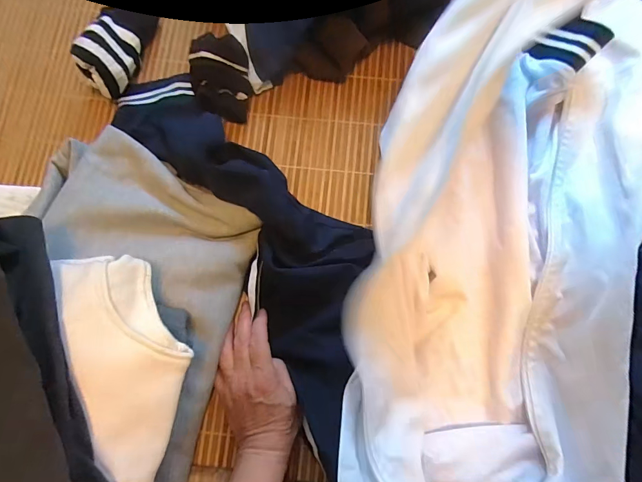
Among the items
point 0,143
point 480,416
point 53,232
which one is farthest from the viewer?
point 0,143

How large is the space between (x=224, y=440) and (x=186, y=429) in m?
0.057

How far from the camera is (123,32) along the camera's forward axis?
1.533ft

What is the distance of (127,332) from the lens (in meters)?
0.294

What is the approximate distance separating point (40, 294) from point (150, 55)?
0.380 m

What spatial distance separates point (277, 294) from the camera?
43.2cm

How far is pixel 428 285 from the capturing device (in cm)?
40.6

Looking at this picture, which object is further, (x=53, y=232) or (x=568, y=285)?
(x=568, y=285)

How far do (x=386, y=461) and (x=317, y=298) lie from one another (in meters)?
0.174

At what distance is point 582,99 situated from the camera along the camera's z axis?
18.93 inches

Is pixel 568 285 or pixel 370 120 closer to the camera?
pixel 568 285

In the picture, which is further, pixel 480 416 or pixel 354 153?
pixel 354 153

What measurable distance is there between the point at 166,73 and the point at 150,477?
0.468 meters

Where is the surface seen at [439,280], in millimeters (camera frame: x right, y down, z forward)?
(123, 41, 413)

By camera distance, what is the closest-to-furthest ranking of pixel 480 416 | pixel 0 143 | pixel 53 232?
pixel 53 232, pixel 480 416, pixel 0 143

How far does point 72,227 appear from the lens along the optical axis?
1.182 feet

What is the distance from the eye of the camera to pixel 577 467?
1.218 ft

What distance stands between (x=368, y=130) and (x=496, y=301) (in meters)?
0.253

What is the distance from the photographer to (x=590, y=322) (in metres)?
0.395

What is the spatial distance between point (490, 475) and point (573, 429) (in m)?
0.092

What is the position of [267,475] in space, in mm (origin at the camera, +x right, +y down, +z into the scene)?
(-52, 221, 357)

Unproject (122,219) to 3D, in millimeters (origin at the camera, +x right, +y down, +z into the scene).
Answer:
(-207, -23, 381)

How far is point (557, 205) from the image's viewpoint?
46.2 cm
